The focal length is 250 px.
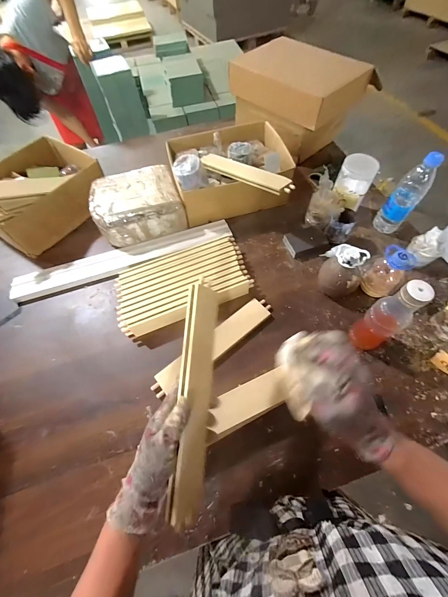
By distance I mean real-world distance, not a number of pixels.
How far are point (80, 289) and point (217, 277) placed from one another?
361 millimetres

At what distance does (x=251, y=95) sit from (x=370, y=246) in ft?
1.96

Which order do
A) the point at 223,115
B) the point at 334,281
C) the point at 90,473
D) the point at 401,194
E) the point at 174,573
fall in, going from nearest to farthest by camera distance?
the point at 90,473, the point at 334,281, the point at 401,194, the point at 174,573, the point at 223,115

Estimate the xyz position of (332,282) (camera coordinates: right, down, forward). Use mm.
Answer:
(245, -36, 573)

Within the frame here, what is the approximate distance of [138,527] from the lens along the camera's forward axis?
0.27m

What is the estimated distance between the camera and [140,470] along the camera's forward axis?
28.1cm

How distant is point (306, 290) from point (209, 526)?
0.50 meters

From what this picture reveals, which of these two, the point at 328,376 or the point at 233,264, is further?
the point at 233,264

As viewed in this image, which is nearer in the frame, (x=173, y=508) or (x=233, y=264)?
(x=173, y=508)

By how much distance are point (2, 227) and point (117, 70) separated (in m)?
0.83

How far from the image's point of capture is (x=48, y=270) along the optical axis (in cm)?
66.6

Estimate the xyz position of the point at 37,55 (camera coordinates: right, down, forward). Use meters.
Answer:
(-0.818, -1.067, 1.116)

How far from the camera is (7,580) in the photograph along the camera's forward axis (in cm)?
40.2

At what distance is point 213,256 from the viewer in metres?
0.64

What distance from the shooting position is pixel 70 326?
0.61 metres

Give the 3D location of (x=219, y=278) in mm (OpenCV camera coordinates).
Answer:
(-10, -47, 611)

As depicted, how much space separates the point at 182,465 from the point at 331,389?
7.78 inches

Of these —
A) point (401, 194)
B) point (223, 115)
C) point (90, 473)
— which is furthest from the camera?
point (223, 115)

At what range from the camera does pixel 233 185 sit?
66.5 cm

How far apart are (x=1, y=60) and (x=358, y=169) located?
56.43 inches

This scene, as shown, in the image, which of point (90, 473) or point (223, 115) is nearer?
point (90, 473)

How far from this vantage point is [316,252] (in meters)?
0.67

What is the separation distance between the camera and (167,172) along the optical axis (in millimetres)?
713
